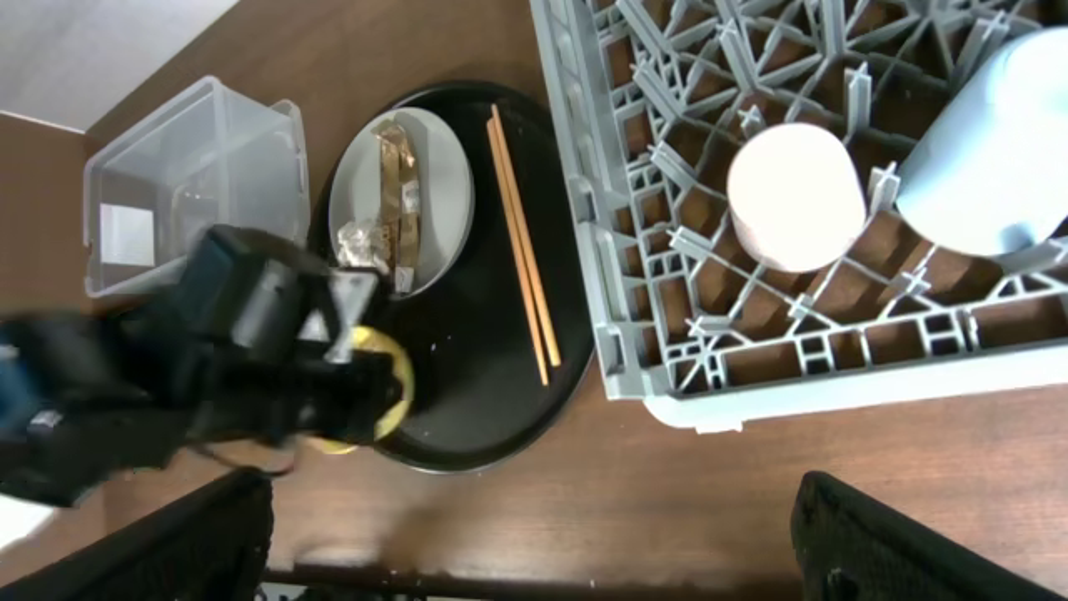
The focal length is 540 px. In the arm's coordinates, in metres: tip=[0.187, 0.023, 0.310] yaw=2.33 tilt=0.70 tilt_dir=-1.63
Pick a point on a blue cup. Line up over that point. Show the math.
Blue cup: pixel (1002, 142)
Where the gripper would land: (764, 377)
Offset right in the image: about 0.112 m
Offset up in the image: about 0.115 m
Image right, in the arm's axes = (cos(yaw), sin(yaw)) = (cos(2.33), sin(2.33)) = (-0.688, 0.725)
Image up, in the arm's axes = (-sin(yaw), cos(yaw)) = (-0.725, -0.688)
Move = offset right * image right + offset up * image up = 0.112 * (-0.688, 0.725) + 0.115 * (-0.725, -0.688) = (-0.160, 0.002) m
Target = tip + move = (0.187, 0.023) + (-0.160, 0.002) = (0.027, 0.025) m
Distance to move = sqrt((-0.160)^2 + 0.002^2) = 0.160 m
Lined up to begin with (within 0.02 m)? 0.160 >= 0.02, so no
